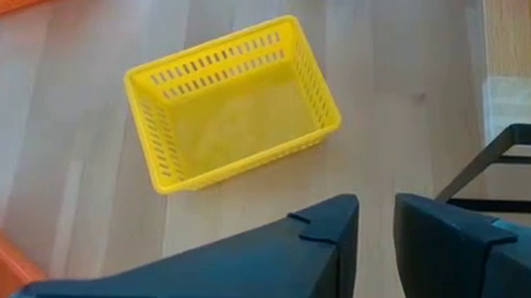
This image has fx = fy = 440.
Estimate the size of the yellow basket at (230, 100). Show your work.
Real size ≈ 15.3 cm
Edge pixels: (141, 137), (321, 74)
Apparent size = √((321 - 141)² + (137 - 74)²) = 191 px
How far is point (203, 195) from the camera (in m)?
0.39
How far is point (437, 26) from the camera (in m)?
0.45
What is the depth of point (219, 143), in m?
0.40
